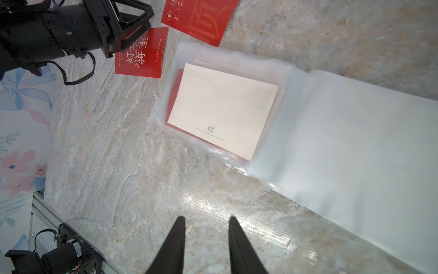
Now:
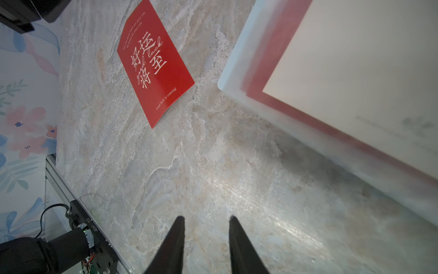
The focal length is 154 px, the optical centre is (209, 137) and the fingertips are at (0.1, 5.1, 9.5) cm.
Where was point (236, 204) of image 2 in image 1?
[172, 183]
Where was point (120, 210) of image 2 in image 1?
[103, 216]
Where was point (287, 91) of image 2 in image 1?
[176, 121]
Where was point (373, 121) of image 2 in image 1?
[200, 129]
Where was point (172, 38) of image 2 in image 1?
[131, 97]
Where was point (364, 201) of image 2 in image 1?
[218, 164]
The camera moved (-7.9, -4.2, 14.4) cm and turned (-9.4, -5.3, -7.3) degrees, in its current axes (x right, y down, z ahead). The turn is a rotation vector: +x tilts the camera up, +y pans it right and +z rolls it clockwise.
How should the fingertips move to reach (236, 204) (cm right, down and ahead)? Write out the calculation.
Match in image 1: (172, 183)
Lens distortion: small
With the camera's turn undone = (172, 183) rotated by (9.4, 5.3, 7.3) degrees = (184, 152)
Shift in x = 184 - 236 = -52 px
Pixels from centre = 184 - 209 = -25 px
Depth = (focal length * move right - pixels from centre * move ahead) / shift = (154 * (-7.9) - (-25) * 14.4) / (-52) = (-1216.6 - (-360)) / (-52) = -856.6 / (-52) = 16.5 cm
Right of the camera: about 2.9 cm
Down from the camera: about 6.8 cm
Offset = (right, down, depth) - fingertips = (2.9, 6.8, 16.5) - (0.1, 5.1, 9.5) = (2.8, 1.7, 7.0) cm
Would closing now pinch that exact spot? no
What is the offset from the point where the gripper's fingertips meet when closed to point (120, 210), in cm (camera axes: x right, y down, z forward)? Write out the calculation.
Match in image 1: (103, 216)
Lens distortion: small, but non-square pixels can throw off triangulation
Estimated depth: about 28.1 cm
Right of the camera: about -16.2 cm
Down from the camera: about 12.6 cm
Offset = (right, down, depth) - fingertips = (-16.2, 12.6, 28.1) - (0.1, 5.1, 9.5) = (-16.3, 7.5, 18.6) cm
Would closing now pinch that exact spot? no
